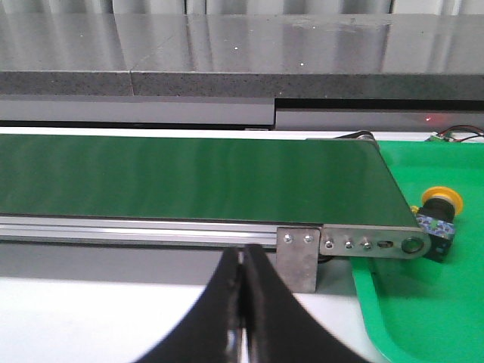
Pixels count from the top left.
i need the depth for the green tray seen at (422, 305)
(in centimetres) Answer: Looks like 30 centimetres.
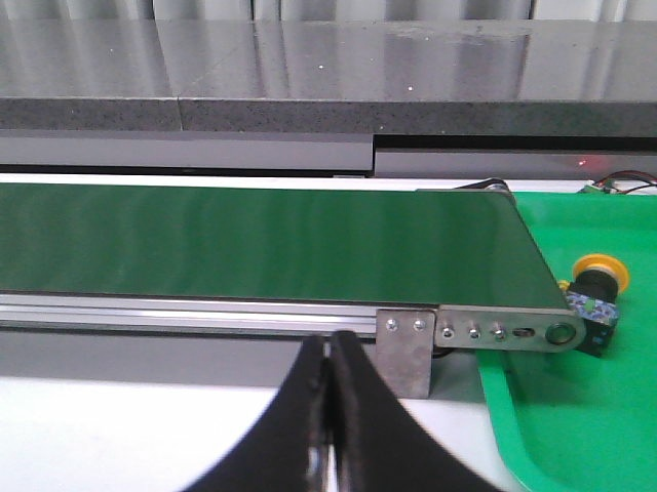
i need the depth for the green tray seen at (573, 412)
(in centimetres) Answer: Looks like 30 centimetres.
